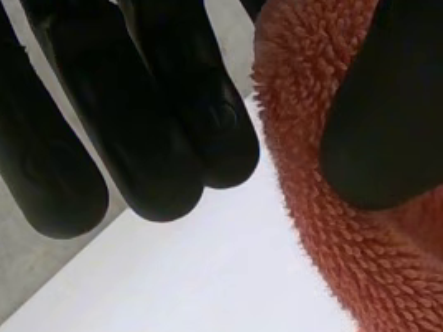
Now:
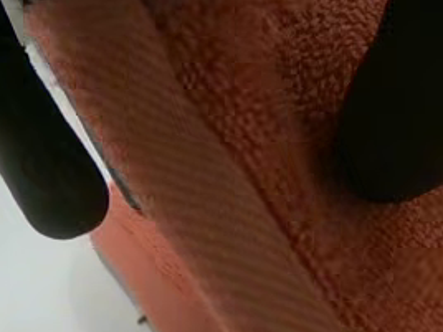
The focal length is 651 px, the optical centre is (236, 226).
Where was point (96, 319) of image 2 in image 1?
out of view
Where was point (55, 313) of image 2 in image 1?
out of view
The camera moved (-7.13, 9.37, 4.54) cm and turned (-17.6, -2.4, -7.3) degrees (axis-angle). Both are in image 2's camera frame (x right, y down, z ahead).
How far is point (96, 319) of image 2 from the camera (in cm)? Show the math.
Same point in image 1: out of view, so can't triangulate
Estimated depth ≈ 28.1 cm
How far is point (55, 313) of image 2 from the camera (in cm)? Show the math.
Same point in image 1: out of view, so can't triangulate
Estimated depth ≈ 29.9 cm
